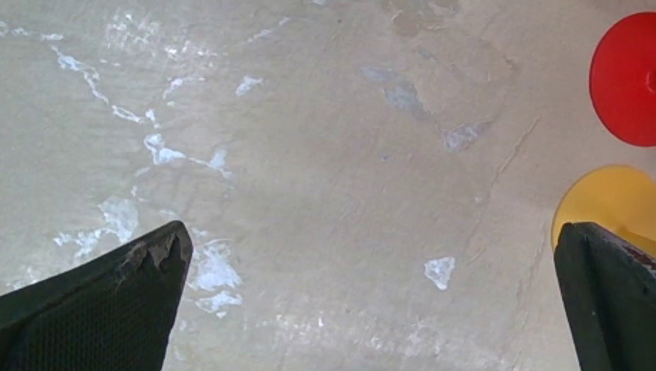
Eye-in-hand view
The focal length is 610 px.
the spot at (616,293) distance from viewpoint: 0.119 m
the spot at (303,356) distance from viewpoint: 0.313 m
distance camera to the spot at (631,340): 0.111 m
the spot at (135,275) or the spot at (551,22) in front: The spot at (135,275)
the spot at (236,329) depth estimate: 0.306 m
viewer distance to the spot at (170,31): 0.282 m
